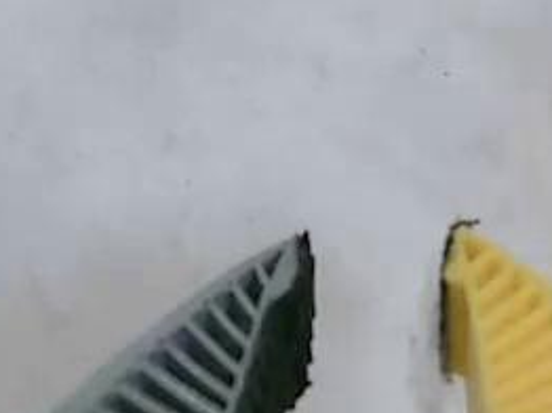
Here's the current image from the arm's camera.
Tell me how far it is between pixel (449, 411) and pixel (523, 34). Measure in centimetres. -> ~7.4 centimetres
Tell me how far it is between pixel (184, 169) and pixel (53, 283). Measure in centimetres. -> ~3.3 centimetres
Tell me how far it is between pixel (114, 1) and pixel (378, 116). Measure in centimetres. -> ~6.5 centimetres
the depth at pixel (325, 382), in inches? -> ~7.0 inches
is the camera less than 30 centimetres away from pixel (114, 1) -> yes
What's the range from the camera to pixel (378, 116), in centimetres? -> ~18.7 centimetres
